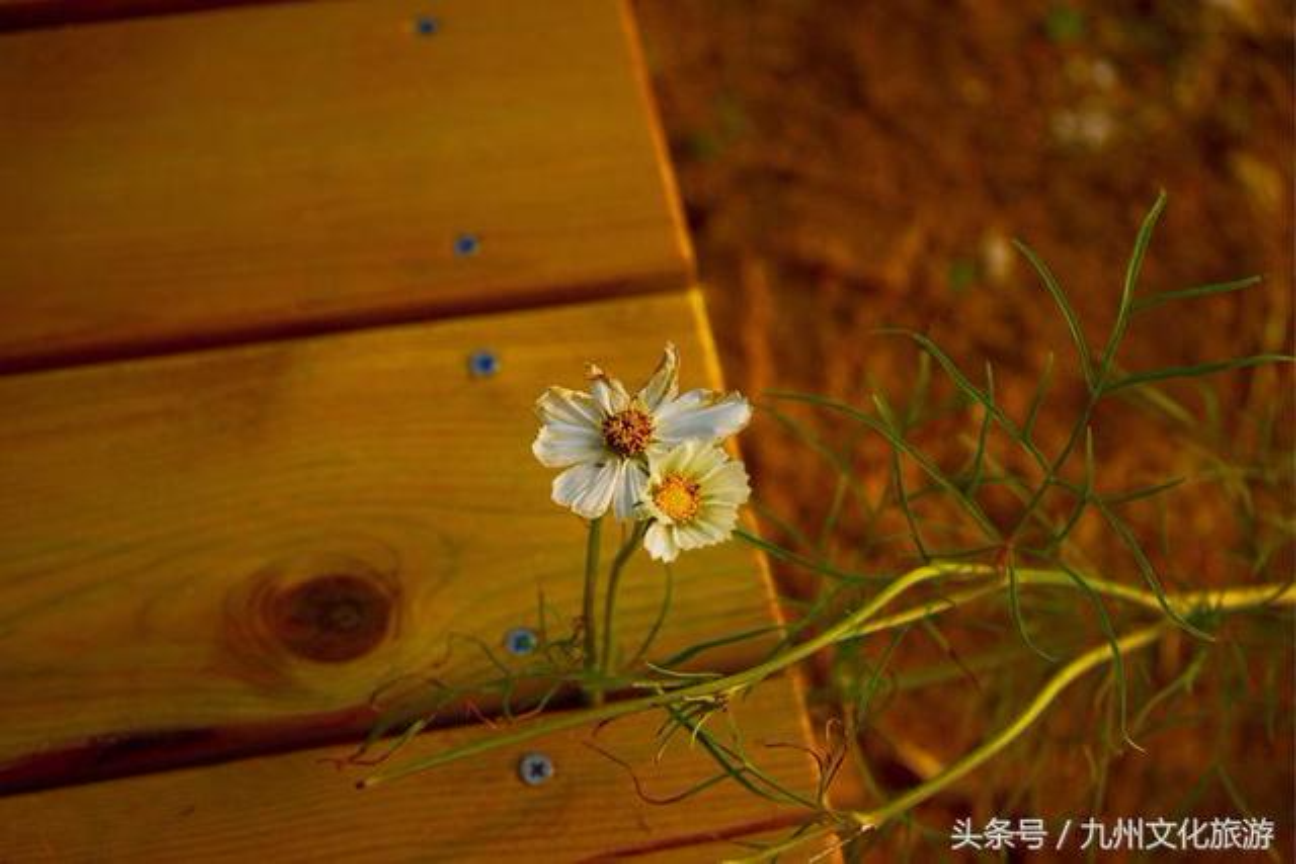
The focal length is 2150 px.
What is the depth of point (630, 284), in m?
0.68
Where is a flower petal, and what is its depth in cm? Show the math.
Pixel: (701, 417)
Opposite edges: (657, 423), (750, 409)
Size in pixels = √((750 − 657)² + (423 − 409)²) = 94 px
Actual size ≈ 2.2 cm
Depth = focal length × actual size / size in pixels = 2150 × 2.2 / 94 = 50.3 cm
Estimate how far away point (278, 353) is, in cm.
66.0
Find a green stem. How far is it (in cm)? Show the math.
Pixel: (669, 697)
Opposite edges: (361, 786), (944, 571)
Size in pixels = √((944 − 361)² + (786 − 571)²) = 621 px
Actual size ≈ 14.7 cm
Depth = focal length × actual size / size in pixels = 2150 × 14.7 / 621 = 50.9 cm
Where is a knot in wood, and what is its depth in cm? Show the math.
Pixel: (331, 618)
Opposite edges: (268, 622), (391, 612)
Size in pixels = √((391 − 268)² + (622 − 612)²) = 123 px
Actual size ≈ 3.6 cm
Depth = focal length × actual size / size in pixels = 2150 × 3.6 / 123 = 62.9 cm
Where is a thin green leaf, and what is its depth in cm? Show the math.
Pixel: (1128, 290)
Opposite edges: (1098, 389), (1163, 191)
Size in pixels = √((1163 − 1098)² + (389 − 191)²) = 208 px
Actual size ≈ 5.3 cm
Depth = focal length × actual size / size in pixels = 2150 × 5.3 / 208 = 54.8 cm
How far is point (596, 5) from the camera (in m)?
0.75
